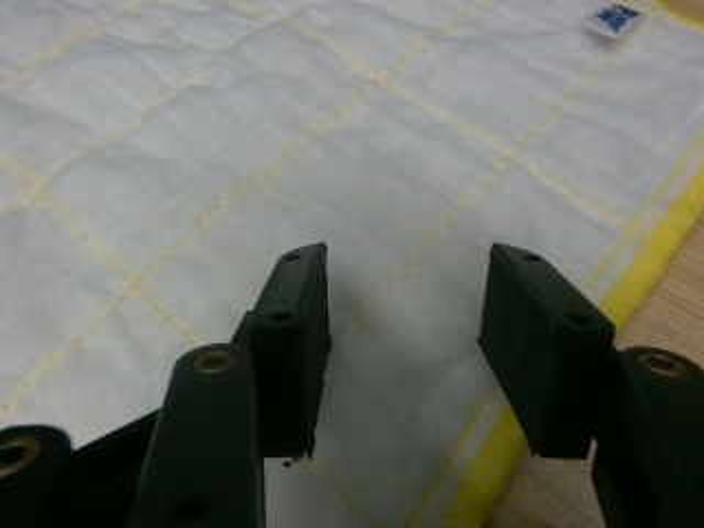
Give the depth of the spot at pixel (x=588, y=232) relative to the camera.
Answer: Looks like 124 mm.
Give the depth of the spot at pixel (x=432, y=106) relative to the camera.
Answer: Looks like 145 mm.
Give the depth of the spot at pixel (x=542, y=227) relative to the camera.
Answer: Looks like 125 mm.
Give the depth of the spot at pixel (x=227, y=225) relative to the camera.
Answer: Looks like 127 mm.
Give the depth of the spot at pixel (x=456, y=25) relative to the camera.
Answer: Looks like 161 mm.
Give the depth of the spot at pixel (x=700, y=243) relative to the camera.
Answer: Looks like 121 mm.
